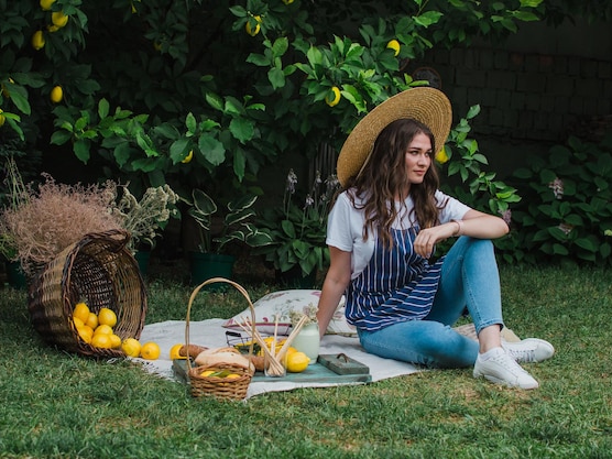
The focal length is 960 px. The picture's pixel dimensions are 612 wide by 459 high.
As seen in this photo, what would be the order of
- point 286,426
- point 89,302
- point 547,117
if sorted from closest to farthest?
point 286,426, point 89,302, point 547,117

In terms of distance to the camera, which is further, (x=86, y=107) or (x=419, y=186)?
(x=86, y=107)

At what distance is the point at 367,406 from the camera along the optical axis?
130 inches

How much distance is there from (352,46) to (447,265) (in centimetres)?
154

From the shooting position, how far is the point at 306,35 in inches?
251

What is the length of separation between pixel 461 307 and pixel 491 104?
487cm

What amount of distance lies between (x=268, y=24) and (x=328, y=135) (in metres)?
0.87

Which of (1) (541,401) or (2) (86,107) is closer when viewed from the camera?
(1) (541,401)

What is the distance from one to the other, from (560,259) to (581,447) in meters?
5.12

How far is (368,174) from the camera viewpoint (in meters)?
4.24

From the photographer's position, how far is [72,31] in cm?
490

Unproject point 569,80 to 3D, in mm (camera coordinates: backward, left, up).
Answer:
(-9070, -2491, 1404)

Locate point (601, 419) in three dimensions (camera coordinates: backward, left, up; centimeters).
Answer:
(-325, -100, -64)

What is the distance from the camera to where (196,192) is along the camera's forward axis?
614cm

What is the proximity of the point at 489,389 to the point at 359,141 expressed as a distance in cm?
128

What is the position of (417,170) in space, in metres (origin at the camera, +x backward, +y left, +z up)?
(-4.11, -0.48, 0.25)

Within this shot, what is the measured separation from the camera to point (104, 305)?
4495 millimetres

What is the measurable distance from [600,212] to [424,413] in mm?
5044

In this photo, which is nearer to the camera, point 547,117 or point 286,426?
point 286,426

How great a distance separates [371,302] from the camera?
421 centimetres

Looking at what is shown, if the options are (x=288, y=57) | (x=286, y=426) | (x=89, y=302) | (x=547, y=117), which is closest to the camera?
(x=286, y=426)

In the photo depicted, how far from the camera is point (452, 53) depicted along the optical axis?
859cm

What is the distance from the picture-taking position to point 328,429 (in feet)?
9.99
